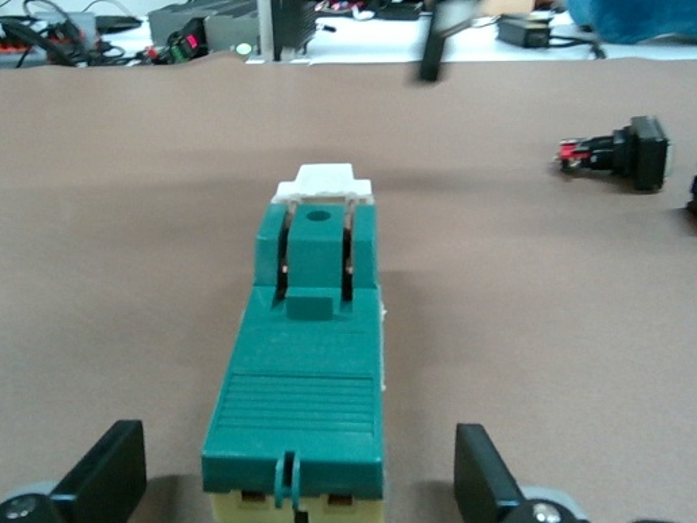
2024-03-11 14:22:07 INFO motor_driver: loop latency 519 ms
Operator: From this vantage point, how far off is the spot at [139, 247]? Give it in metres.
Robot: 0.266 m
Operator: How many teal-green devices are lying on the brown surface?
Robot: There is one teal-green device.
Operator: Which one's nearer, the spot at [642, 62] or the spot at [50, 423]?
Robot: The spot at [50, 423]
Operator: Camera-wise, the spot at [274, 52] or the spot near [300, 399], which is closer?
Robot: The spot near [300, 399]
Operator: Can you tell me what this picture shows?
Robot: It shows a teal, white and cream device on a brown surface between two black gripper fingers, with a small black and red part off to the right and assorted equipment in the background.
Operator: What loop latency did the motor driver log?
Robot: The motor driver logged a loop latency of 519 ms.
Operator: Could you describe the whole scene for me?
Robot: A brown covered work surface fills most of the view, with a teal device that has a white end and a cream end lying in the middle. Two black gripper fingers reach in from the bottom corners, and a small black part with red on it sits toward the upper right. Along the top edge, cables, dark boxes and something blue are on a light-coloured surface.
